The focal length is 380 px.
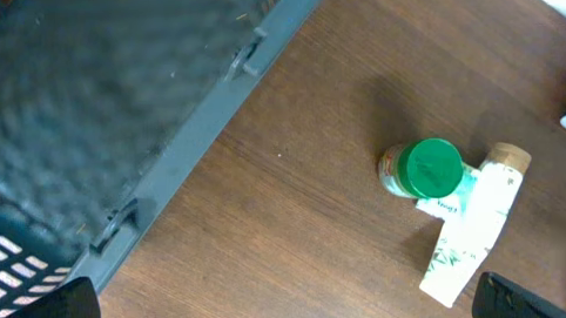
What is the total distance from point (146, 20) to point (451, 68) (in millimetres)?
395

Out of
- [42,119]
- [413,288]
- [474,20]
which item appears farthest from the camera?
[474,20]

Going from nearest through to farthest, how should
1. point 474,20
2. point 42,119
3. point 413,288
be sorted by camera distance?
point 42,119, point 413,288, point 474,20

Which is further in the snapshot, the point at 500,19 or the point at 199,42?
the point at 500,19

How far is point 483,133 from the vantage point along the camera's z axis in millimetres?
509

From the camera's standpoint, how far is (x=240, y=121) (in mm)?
464

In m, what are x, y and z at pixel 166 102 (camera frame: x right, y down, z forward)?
(-0.137, -0.066, 0.451)

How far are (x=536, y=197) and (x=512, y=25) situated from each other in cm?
24.3

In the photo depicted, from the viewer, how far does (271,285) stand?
45.8cm

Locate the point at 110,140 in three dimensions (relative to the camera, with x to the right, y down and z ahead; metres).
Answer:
(-0.197, -0.022, 0.440)

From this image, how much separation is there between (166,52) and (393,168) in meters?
0.299

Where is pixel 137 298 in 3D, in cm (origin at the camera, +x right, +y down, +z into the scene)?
(-16.6, 16.0, 43.5)

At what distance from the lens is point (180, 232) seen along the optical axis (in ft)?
1.463

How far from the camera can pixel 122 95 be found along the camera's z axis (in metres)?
0.445

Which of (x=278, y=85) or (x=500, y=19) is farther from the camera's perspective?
(x=500, y=19)

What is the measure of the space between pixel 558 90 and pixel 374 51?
0.278m

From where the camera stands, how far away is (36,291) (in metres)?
0.348

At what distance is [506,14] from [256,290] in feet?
1.650

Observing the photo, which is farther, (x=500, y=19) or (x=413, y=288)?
(x=500, y=19)

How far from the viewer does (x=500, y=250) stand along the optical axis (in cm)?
50.3

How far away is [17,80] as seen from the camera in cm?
43.0

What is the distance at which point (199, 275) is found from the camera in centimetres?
44.6

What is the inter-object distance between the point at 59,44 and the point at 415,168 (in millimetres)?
423
